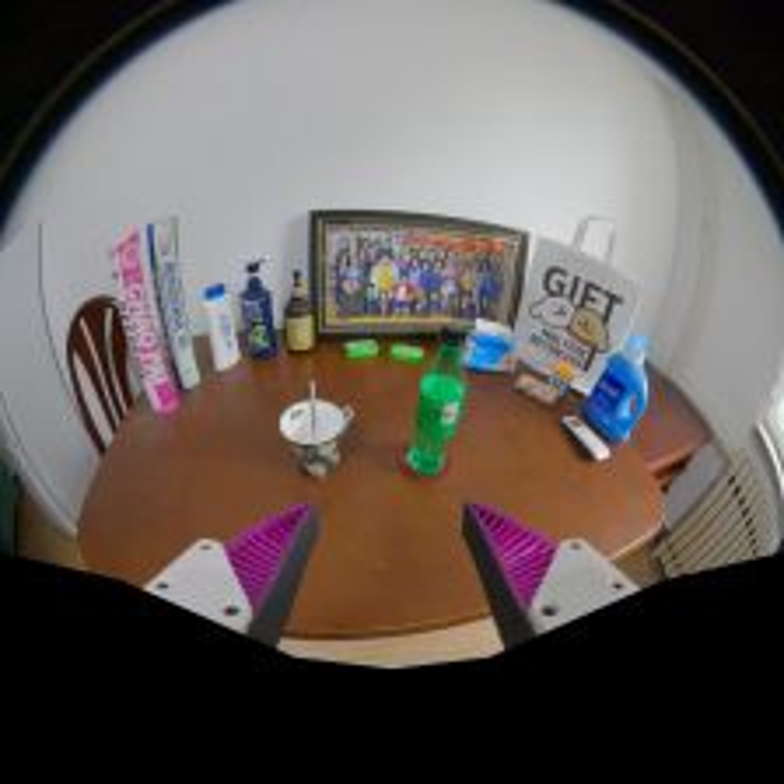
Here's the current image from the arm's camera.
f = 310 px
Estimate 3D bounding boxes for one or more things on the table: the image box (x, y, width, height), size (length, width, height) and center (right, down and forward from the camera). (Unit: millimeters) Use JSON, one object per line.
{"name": "patterned mug", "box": [280, 399, 74, 81], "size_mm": [101, 95, 91], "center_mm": [-120, 79, 462]}

